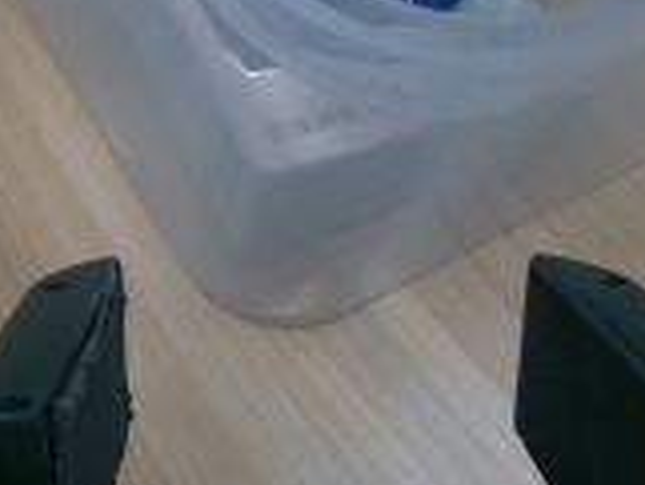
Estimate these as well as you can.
From the lens, the spot at pixel [294, 42] is about 12.1 cm away.
The distance from the camera to the spot at pixel [514, 142] is 18.7 cm.
Between the spot at pixel [550, 194] and the spot at pixel [402, 246], the more distant from the lens is the spot at pixel [550, 194].
The estimated depth of the spot at pixel [230, 150] from the camera is 17.6 cm.
Of the spot at pixel [310, 470] and the spot at pixel [86, 290], the one nearer the lens is the spot at pixel [86, 290].
